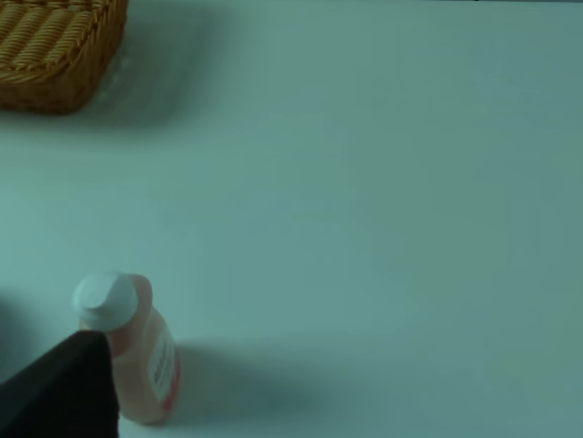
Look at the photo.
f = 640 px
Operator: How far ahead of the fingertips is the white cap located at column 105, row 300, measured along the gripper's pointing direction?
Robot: Something like 15.5 cm.
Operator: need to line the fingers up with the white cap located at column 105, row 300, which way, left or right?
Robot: Looks like left.
